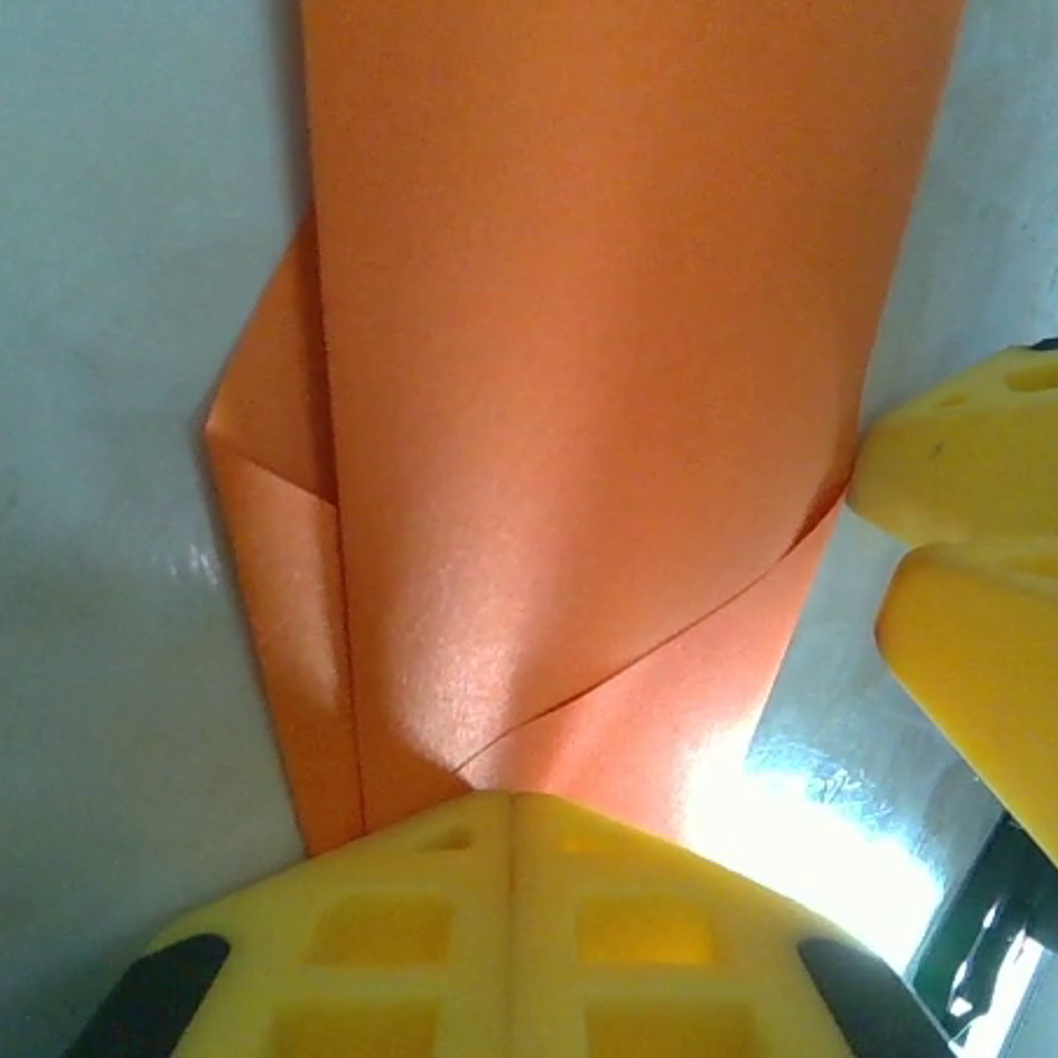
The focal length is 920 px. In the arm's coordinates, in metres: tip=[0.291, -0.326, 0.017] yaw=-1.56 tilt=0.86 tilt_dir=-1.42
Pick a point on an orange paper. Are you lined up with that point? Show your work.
Orange paper: pixel (615, 169)
Where the gripper would land if it went straight down: (493, 829)
Offset right in the image ≈ 0.013 m
Offset up in the image ≈ 0.065 m
Image right, in the arm's axes = (cos(yaw), sin(yaw)) = (cos(-1.56), sin(-1.56)) = (0.011, -1.000)
Image up, in the arm's axes = (-sin(yaw), cos(yaw)) = (1.000, 0.011)
Move = offset right × image right + offset up × image up = 0.013 × (0.011, -1.000) + 0.065 × (1.000, 0.011) = (0.065, -0.012) m
Target = tip + move = (0.291, -0.326) + (0.065, -0.012) = (0.356, -0.338) m
Distance to move = √(0.065² + (-0.012)²) = 0.066 m
Lined up (within 0.02 m)? 0.066 ≥ 0.02, so no
